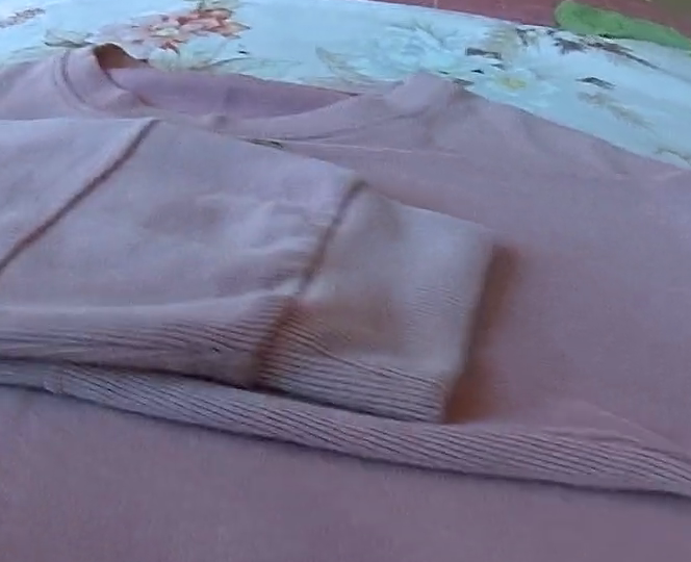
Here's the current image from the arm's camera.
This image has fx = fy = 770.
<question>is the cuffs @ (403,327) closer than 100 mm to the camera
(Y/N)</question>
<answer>N.</answer>
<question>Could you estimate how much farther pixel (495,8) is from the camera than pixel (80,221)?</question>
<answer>by 1267 mm</answer>
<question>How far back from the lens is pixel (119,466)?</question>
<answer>The depth is 181 mm.</answer>
